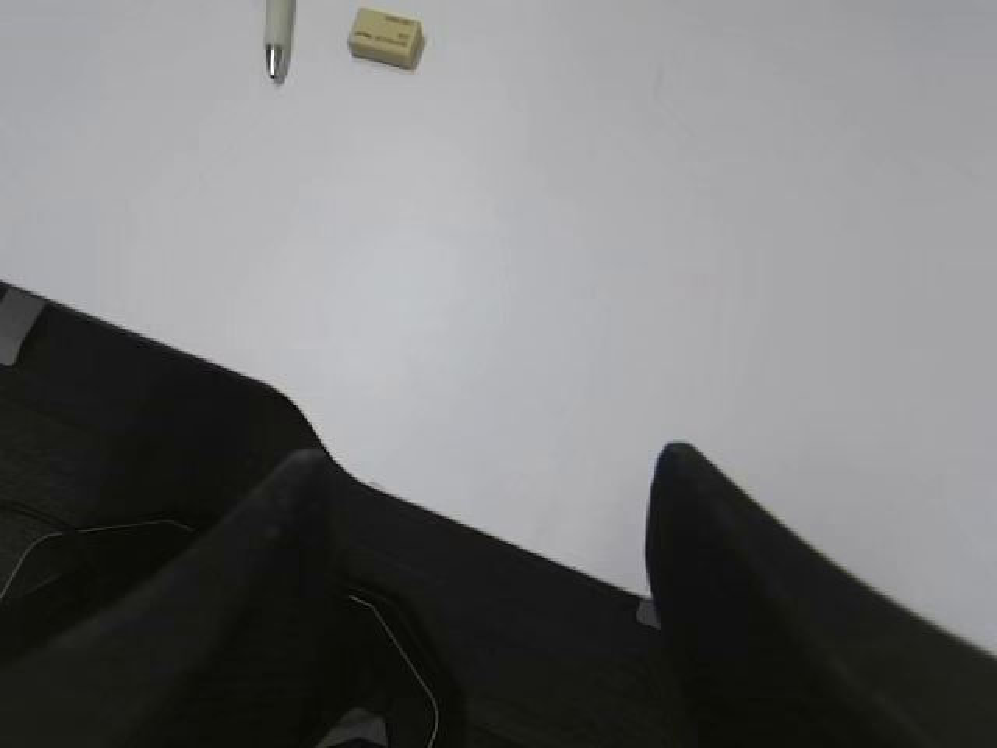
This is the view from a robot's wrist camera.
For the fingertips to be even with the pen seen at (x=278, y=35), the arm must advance 31.1 centimeters.
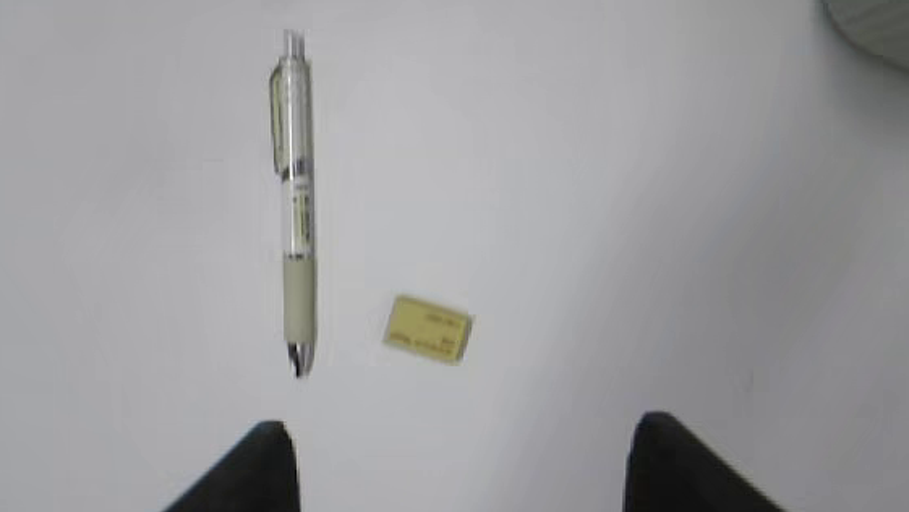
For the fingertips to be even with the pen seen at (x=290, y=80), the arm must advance 23.2 centimeters.
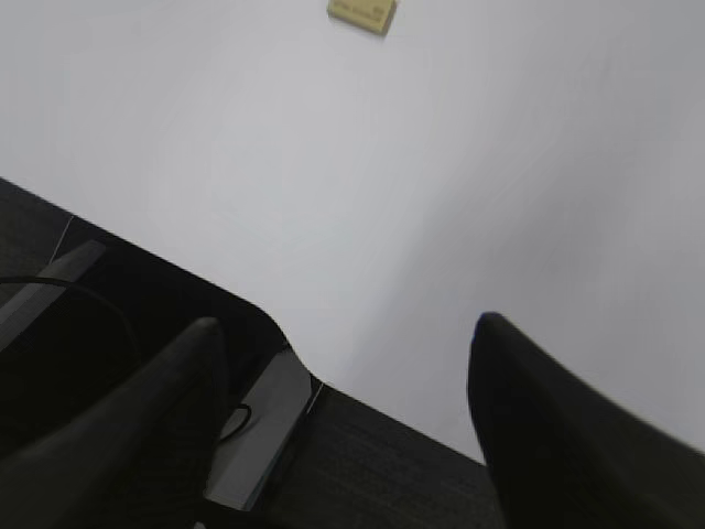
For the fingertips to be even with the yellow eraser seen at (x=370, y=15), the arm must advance 21.0 centimeters.
